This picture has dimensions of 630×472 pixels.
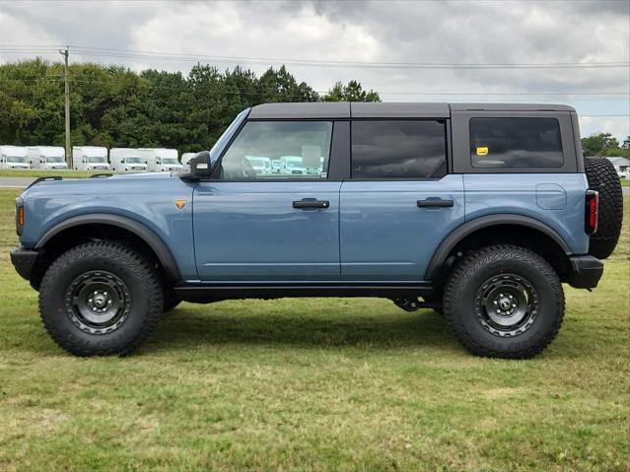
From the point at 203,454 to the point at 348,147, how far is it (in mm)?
2616

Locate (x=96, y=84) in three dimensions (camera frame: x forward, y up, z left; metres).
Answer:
(71.17, 16.26, 23.43)

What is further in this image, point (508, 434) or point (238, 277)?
point (238, 277)

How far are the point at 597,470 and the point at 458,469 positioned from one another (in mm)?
636

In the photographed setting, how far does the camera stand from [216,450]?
10.3 feet

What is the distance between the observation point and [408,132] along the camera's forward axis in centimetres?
499

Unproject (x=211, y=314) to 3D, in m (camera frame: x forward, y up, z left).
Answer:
(6.44, -0.76, 1.00)

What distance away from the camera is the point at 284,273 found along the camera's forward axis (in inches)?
193

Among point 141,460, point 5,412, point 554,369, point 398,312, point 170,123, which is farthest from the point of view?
point 170,123

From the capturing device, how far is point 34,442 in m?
3.23

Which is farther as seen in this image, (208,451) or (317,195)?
(317,195)

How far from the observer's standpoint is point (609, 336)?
18.2 feet

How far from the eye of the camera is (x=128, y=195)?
4862 mm

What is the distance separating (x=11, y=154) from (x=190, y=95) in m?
18.6

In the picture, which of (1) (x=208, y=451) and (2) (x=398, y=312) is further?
(2) (x=398, y=312)

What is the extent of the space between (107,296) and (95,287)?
0.11m

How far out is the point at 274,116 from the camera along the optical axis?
502 centimetres

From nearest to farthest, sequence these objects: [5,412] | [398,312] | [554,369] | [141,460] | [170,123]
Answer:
1. [141,460]
2. [5,412]
3. [554,369]
4. [398,312]
5. [170,123]

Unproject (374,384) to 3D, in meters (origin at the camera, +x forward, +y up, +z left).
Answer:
(4.17, -0.93, -0.37)

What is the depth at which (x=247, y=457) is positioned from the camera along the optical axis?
3.08m

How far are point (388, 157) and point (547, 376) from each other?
1.90 m

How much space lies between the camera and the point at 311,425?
347cm

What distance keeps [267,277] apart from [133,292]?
0.98 meters
